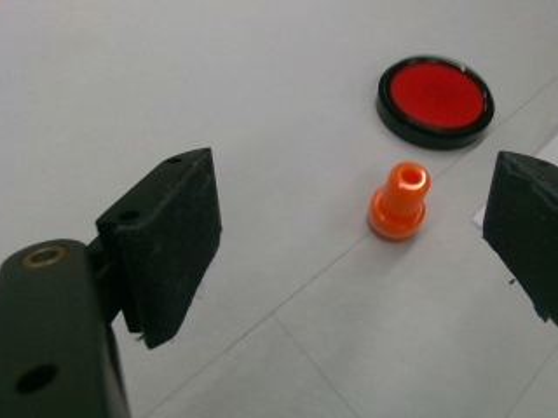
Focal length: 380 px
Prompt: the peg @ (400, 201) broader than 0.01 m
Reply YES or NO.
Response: YES

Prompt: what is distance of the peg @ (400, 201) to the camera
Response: 162 mm

